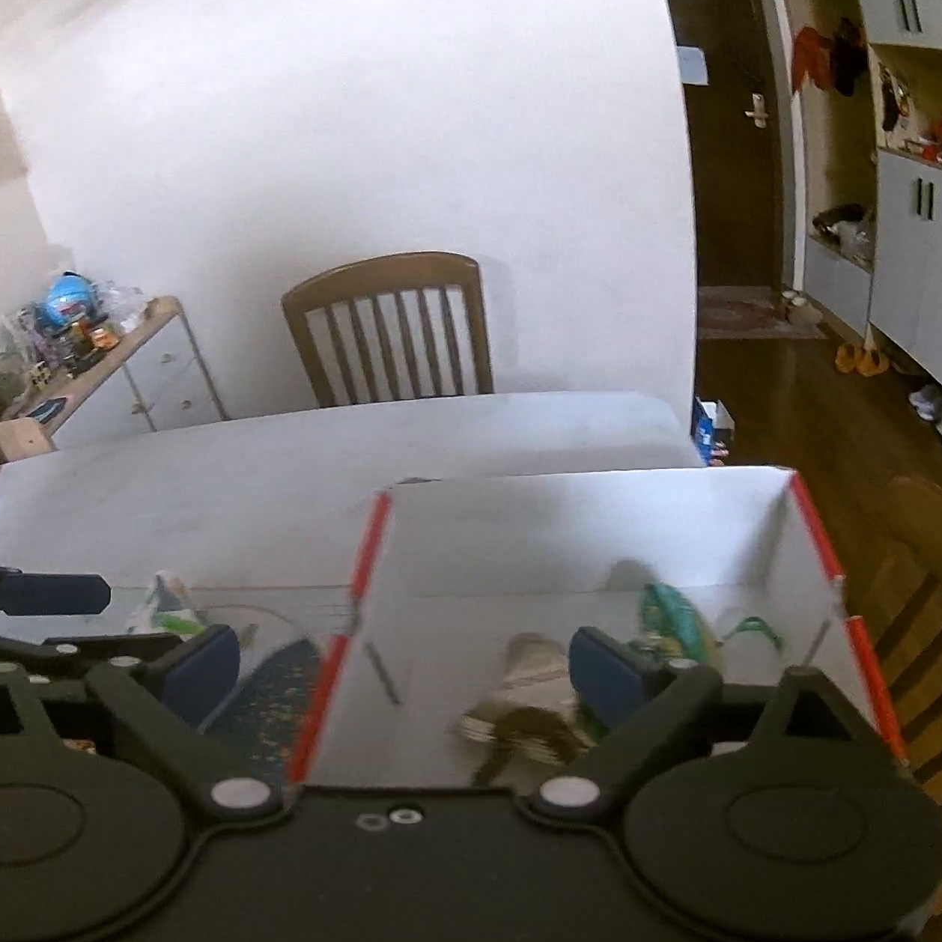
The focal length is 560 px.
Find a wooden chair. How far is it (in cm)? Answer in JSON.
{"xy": [390, 329], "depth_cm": 129.7}
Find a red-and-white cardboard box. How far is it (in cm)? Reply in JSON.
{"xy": [570, 532], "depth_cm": 36.8}
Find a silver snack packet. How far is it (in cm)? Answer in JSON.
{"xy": [532, 666], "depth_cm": 31.9}
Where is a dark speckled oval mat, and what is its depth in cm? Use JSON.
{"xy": [270, 696], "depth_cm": 39.1}
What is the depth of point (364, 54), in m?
0.884
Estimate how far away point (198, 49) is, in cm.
86.9
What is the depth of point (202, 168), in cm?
107.4
